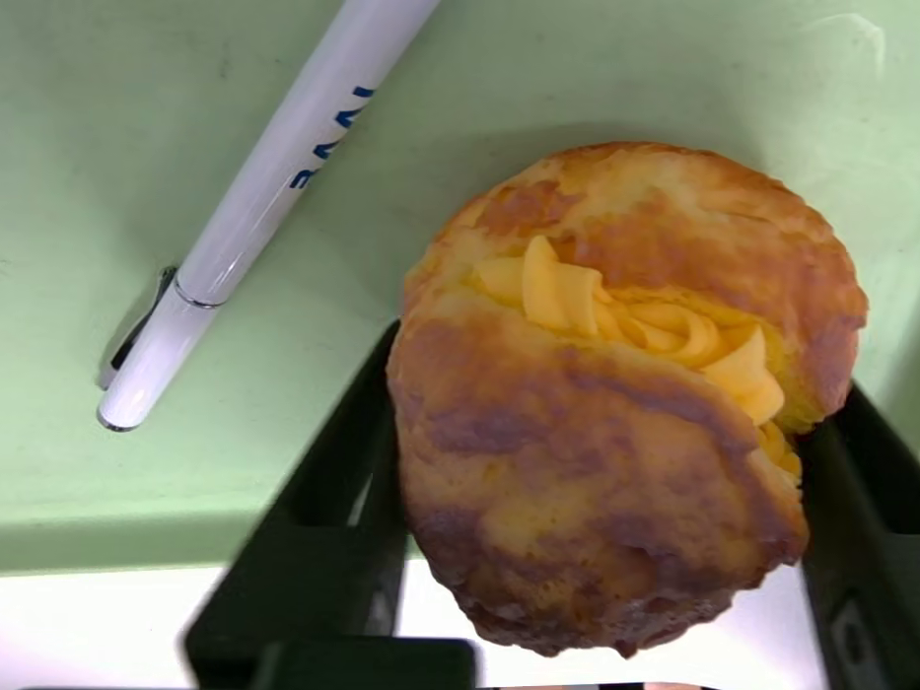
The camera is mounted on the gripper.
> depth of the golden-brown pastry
7.5 cm.
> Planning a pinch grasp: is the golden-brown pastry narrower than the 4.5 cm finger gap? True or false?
False.
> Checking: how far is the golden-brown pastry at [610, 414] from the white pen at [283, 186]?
6.1 cm.
